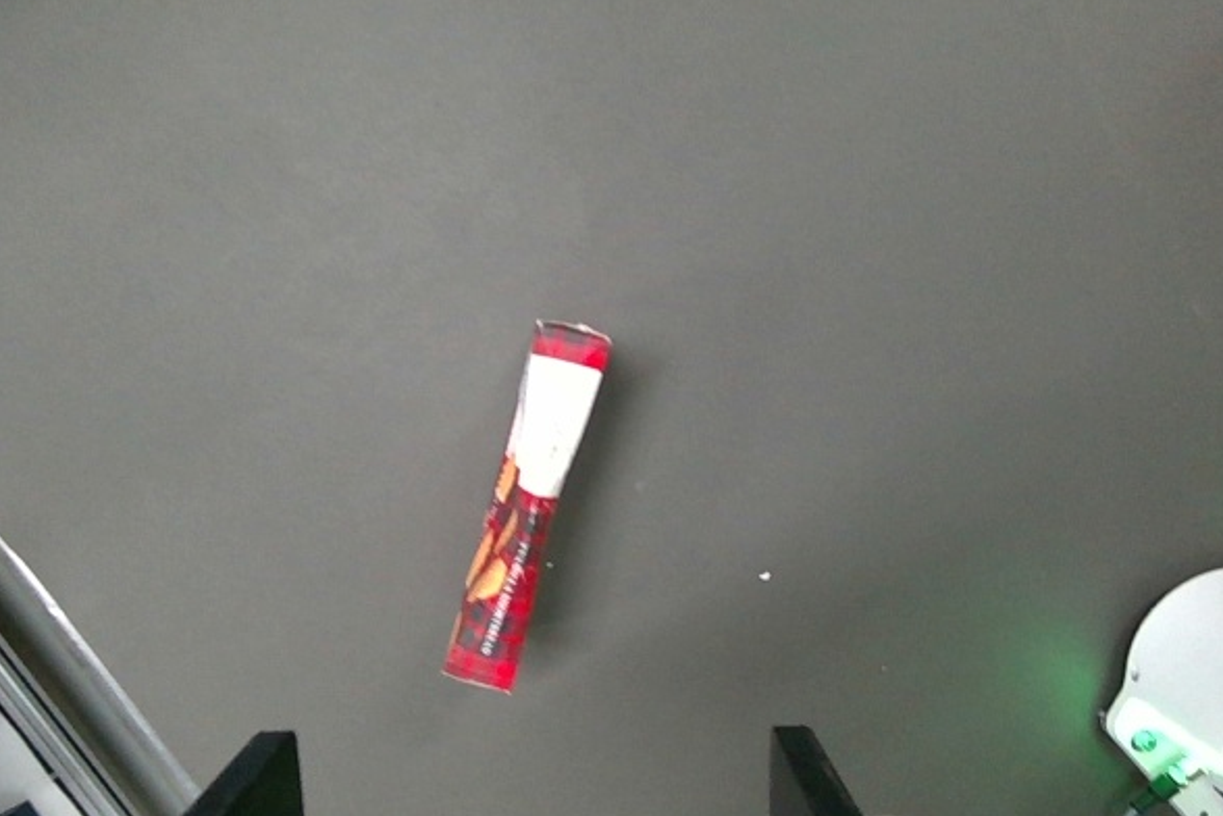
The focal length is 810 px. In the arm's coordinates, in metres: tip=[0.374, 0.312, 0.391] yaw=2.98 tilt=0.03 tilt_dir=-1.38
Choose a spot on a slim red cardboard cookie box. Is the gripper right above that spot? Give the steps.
Slim red cardboard cookie box: pixel (525, 504)
Where the gripper would land: (573, 474)
Error right in the picture ≈ -0.024 m
Error up in the picture ≈ -0.002 m
Picture right, in the arm's axes = (cos(yaw), sin(yaw)) = (cos(2.98), sin(2.98)) = (-0.987, 0.161)
Picture up, in the arm's axes = (-sin(yaw), cos(yaw)) = (-0.161, -0.987)
Move = error right · picture right + error up · picture up = -0.024 · (-0.987, 0.161) + (-0.002) · (-0.161, -0.987) = (0.024, -0.002) m
New position = tip + move = (0.374, 0.312) + (0.024, -0.002) = (0.398, 0.310) m
Length of the move = √(0.024² + (-0.002)²) = 0.024 m
Lined up (within 0.02 m)? 0.024 ≥ 0.02, so no
